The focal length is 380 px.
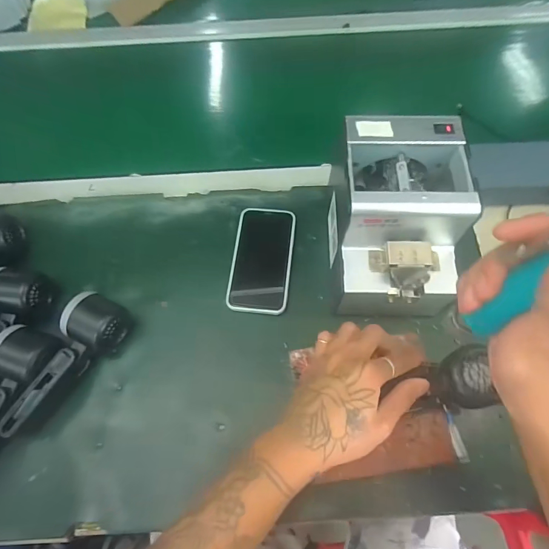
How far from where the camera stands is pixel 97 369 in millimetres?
432

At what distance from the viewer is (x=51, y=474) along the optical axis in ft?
1.296

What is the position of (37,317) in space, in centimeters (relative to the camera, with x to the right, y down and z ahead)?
(-27.5, 4.9, 44.0)

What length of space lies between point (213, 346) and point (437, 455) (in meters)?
0.268

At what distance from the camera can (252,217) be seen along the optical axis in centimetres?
51.6

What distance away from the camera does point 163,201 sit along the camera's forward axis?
52.3 centimetres

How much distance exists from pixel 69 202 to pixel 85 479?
1.152ft

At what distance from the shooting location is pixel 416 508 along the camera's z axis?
0.383 m

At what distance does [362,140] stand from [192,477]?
0.401 metres

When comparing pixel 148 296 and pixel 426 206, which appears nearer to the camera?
pixel 426 206

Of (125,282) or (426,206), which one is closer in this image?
(426,206)

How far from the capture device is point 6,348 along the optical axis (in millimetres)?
391

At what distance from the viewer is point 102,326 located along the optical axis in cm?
40.5

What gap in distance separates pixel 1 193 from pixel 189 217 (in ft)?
0.878

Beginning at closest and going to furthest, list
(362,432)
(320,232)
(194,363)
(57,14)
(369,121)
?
(362,432), (369,121), (194,363), (320,232), (57,14)

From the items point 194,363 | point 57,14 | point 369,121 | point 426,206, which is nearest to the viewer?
point 426,206

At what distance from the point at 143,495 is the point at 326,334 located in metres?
0.254

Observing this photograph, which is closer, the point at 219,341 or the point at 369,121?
the point at 369,121

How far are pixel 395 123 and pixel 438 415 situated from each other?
30.1cm

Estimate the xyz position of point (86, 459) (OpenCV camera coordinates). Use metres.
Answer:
(-0.199, 0.196, 0.400)

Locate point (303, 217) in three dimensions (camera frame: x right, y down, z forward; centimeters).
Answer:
(4.0, -7.7, 51.6)

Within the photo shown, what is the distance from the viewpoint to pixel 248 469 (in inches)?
12.29

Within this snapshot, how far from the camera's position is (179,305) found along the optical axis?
47.1cm
